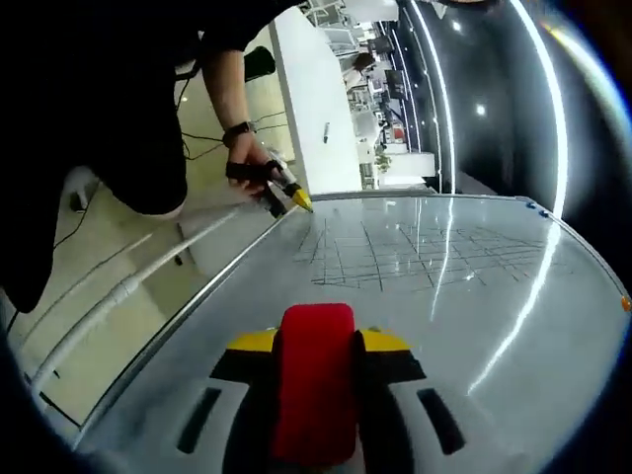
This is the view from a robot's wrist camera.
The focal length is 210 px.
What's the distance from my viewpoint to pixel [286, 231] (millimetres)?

334 mm from the camera.

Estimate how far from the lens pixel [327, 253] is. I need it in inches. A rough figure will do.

Roughly 10 in.

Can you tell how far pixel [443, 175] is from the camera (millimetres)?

About 4327 mm.

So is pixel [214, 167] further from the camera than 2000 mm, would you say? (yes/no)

no

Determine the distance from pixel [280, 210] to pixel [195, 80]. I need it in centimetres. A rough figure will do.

It's about 123 cm.

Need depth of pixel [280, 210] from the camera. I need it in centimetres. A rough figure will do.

About 43 cm.

